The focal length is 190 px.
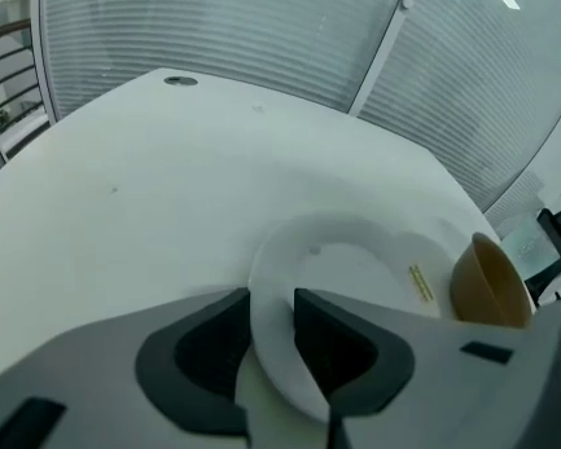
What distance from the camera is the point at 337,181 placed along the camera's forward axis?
0.224 m

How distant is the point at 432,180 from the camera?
343 millimetres

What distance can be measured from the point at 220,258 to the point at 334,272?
80mm

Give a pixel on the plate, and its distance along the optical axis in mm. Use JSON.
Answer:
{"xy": [343, 273], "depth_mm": 140}

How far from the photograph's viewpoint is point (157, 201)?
0.137m

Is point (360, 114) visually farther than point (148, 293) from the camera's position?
Yes

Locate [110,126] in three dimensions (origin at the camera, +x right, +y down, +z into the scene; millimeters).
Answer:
(-202, -111, 167)

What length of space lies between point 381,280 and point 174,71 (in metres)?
0.529

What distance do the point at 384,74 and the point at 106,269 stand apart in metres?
0.677

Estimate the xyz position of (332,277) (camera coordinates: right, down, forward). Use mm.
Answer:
(37, 38, 137)

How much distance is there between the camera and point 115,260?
0.335ft

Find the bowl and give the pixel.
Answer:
[489,285]

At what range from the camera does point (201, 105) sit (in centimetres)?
25.1

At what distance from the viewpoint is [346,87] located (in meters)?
0.458

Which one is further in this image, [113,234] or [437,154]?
[437,154]

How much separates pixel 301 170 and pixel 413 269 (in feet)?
0.502

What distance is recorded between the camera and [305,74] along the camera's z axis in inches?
17.05

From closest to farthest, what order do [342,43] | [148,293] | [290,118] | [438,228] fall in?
1. [148,293]
2. [438,228]
3. [290,118]
4. [342,43]

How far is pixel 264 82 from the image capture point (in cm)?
44.7
